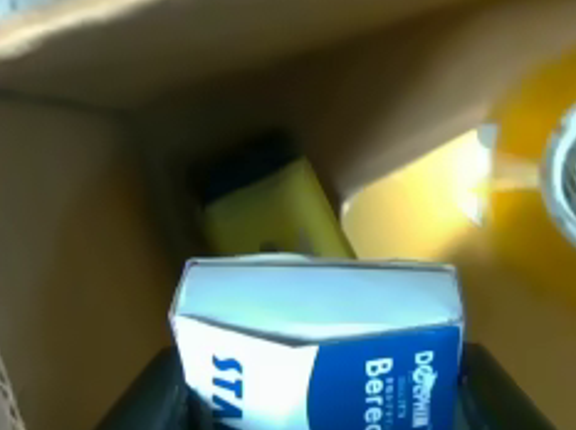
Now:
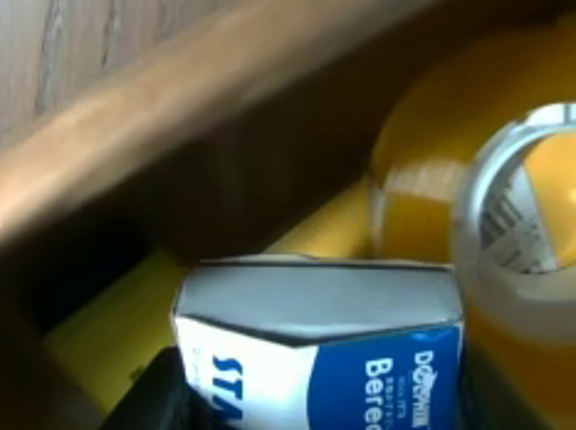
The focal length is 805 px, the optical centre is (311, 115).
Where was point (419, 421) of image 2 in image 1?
moved
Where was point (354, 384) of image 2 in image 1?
moved
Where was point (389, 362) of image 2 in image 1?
moved
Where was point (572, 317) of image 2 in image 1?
hidden
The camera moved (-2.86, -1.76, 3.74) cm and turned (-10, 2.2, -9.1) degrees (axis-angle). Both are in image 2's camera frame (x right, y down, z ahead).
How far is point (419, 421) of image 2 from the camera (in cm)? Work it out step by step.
In image 1: it moved, so can't triangulate
Estimated depth ~ 8.2 cm
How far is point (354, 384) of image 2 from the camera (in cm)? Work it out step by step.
In image 1: it moved, so can't triangulate
Estimated depth ~ 8.0 cm
